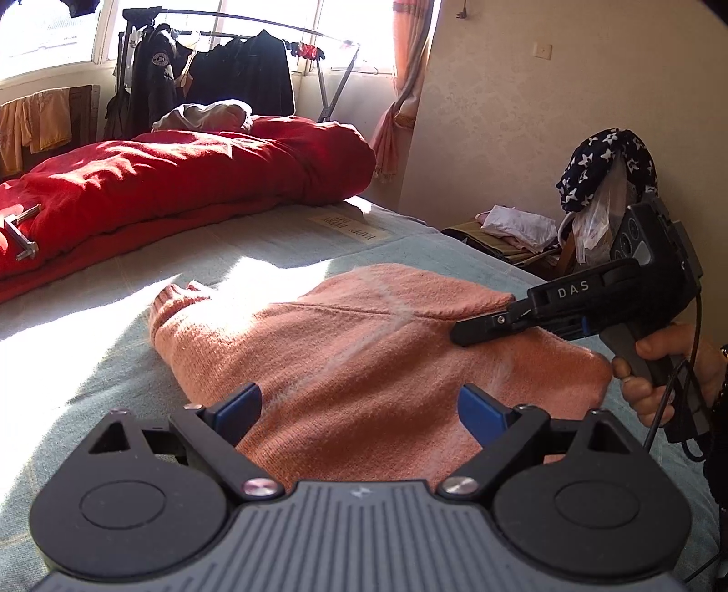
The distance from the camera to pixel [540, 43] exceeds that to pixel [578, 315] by 83.5 cm.
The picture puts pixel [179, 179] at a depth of 45.0 cm.
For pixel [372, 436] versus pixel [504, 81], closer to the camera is pixel [372, 436].
